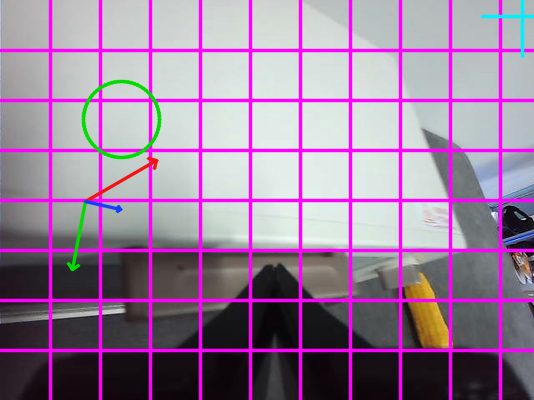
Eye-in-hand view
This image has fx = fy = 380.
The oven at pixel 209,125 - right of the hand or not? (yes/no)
no

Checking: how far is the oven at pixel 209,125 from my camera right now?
approx. 19.1 cm

